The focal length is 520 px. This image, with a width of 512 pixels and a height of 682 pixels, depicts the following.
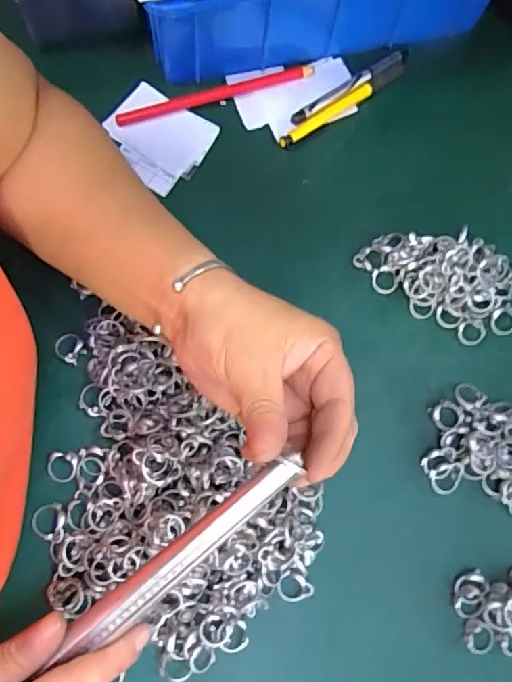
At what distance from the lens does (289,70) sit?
1.493ft

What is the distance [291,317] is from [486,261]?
212 mm

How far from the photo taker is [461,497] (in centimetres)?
37.6

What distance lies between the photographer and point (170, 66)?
445mm

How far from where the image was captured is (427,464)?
14.84 inches

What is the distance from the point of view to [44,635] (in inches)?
9.52

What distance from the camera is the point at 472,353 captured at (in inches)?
16.04

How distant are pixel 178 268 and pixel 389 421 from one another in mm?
193

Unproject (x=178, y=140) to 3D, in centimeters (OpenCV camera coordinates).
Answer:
(-6.2, -15.9, 43.3)

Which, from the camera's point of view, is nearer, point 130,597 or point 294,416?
point 130,597

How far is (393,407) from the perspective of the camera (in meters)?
0.380

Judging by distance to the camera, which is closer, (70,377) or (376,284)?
(70,377)

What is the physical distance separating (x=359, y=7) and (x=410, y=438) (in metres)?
0.331

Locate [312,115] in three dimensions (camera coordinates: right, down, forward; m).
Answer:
(0.045, -0.181, 0.445)

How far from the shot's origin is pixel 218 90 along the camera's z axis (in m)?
0.445

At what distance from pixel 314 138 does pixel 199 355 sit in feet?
0.857

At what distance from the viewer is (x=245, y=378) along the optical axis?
24.9cm

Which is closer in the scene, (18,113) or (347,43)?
(18,113)

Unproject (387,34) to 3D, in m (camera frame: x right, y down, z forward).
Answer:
(0.108, -0.251, 0.460)

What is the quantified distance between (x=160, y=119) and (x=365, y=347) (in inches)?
9.69

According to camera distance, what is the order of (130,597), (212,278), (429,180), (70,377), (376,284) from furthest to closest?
(429,180) → (376,284) → (70,377) → (212,278) → (130,597)

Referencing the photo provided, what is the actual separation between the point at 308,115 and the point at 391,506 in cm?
31.5

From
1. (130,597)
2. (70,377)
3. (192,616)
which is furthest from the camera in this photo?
(70,377)
